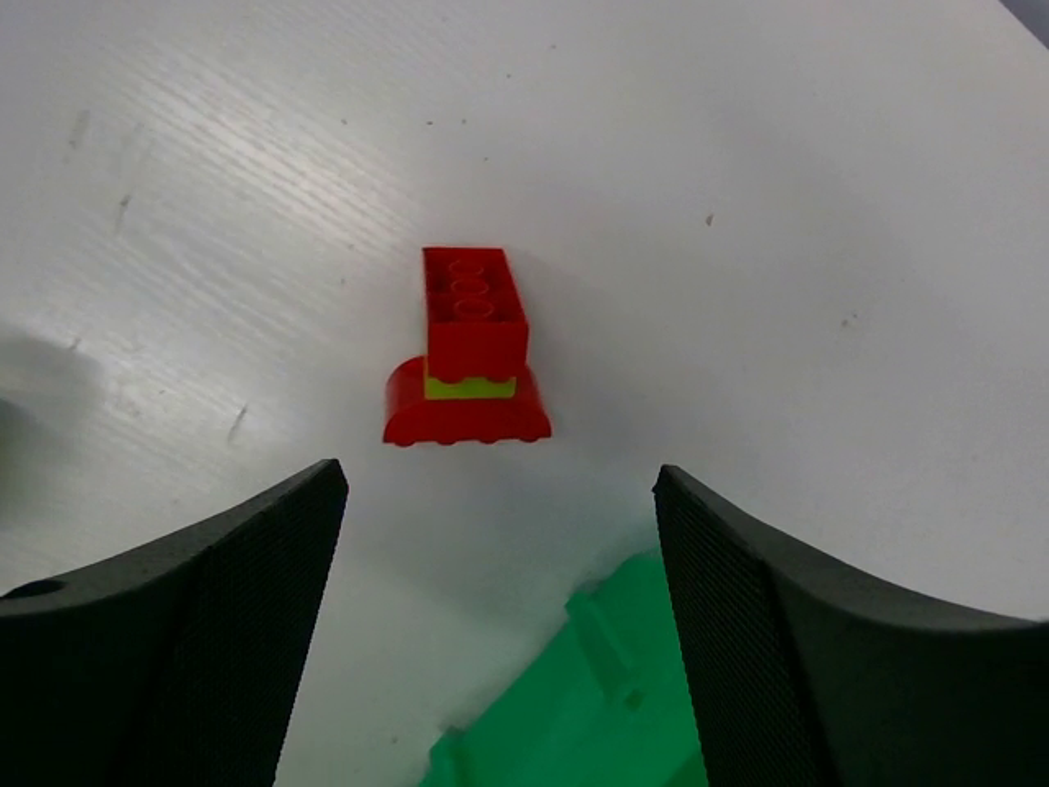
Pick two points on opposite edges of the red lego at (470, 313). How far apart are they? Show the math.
Real size ≈ 3.1 cm
Endpoints: (426, 316), (522, 311)
Size in pixels = √((522 - 426)² + (316 - 311)²) = 96 px
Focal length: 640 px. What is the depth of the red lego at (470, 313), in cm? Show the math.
Distance from the camera = focal length × real size / size in pixels = 640 × 3.1 / 96 = 20.7 cm
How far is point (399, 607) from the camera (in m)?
0.278
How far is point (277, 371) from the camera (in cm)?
25.1
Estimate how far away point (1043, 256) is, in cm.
29.4
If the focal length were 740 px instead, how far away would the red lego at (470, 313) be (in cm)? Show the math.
Distance from the camera = focal length × real size / size in pixels = 740 × 3.1 / 96 = 23.9 cm
